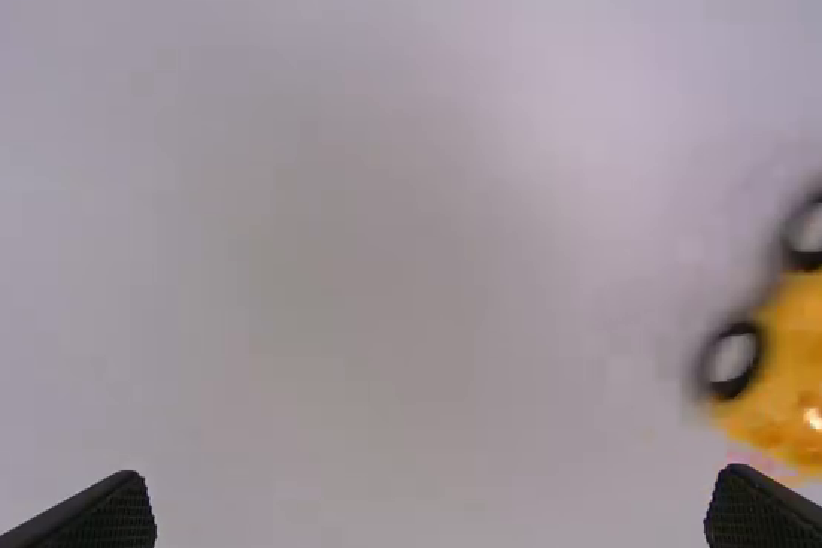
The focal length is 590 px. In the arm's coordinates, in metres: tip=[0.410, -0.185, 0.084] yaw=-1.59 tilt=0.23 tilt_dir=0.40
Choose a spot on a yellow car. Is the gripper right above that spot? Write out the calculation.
Yellow car: at (812, 360)
Spot straight below the gripper: (461, 314)
Error right in the image: about 0.109 m
Error up in the image: about -0.009 m
Image right, in the arm's axes = (cos(yaw), sin(yaw)) = (cos(-1.59), sin(-1.59)) = (-0.019, -1.000)
Image up, in the arm's axes = (-sin(yaw), cos(yaw)) = (1.000, -0.019)
Move = error right * image right + error up * image up = 0.109 * (-0.019, -1.000) + (-0.009) * (1.000, -0.019) = (-0.011, -0.109) m
New position = tip + move = (0.410, -0.185) + (-0.011, -0.109) = (0.399, -0.294) m
Length of the move = sqrt((-0.011)^2 + (-0.109)^2) = 0.110 m
Lined up (within 0.02 m)? 0.110 >= 0.02, so no
